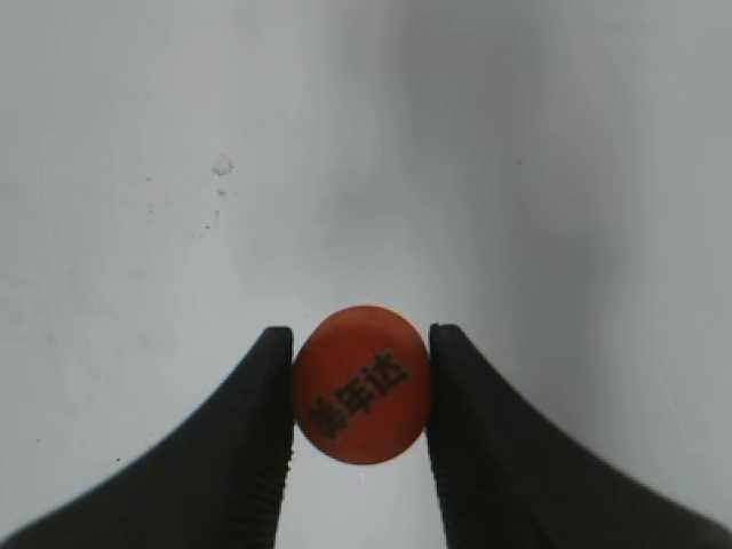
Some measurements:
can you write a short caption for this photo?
a gripper's dark fingers around a round orange-red object over a pale, speckled surface.
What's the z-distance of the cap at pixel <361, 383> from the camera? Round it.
11cm
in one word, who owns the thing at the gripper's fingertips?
unknown
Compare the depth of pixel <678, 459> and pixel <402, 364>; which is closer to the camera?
pixel <402, 364>
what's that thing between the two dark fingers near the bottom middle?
it's a round orange-red object, maybe a cap, with dark chinese characters printed on it.
